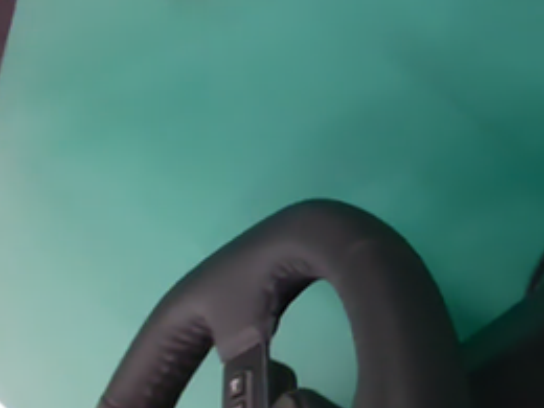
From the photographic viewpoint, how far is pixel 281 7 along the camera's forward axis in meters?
0.46

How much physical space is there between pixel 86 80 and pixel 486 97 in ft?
0.81

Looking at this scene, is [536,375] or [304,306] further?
[304,306]

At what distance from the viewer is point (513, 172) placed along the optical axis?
1.360 ft

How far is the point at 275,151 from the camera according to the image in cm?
49.3

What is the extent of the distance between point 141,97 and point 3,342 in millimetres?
239

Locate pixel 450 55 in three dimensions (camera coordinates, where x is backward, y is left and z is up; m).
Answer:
(-0.417, -0.079, 0.067)

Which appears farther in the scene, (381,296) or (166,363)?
(166,363)

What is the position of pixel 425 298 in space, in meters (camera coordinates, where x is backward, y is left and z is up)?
(-0.303, -0.050, -0.031)

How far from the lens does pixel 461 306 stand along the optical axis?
1.483 ft

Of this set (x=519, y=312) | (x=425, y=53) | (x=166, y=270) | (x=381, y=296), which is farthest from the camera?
(x=166, y=270)

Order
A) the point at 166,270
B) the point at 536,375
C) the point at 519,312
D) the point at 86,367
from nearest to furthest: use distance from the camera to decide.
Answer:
the point at 536,375
the point at 519,312
the point at 166,270
the point at 86,367

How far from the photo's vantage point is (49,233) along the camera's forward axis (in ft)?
2.03

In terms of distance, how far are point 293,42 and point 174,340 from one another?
0.16m

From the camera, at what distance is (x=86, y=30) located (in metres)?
0.55

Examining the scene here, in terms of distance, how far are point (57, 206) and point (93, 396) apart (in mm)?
130

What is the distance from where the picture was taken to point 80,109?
22.42 inches

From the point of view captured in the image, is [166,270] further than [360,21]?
Yes

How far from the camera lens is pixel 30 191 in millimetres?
619

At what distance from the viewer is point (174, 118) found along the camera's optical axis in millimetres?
528

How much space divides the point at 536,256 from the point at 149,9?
0.24 m

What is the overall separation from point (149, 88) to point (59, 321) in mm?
189

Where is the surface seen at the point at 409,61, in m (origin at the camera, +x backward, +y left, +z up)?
(-0.431, -0.063, 0.066)
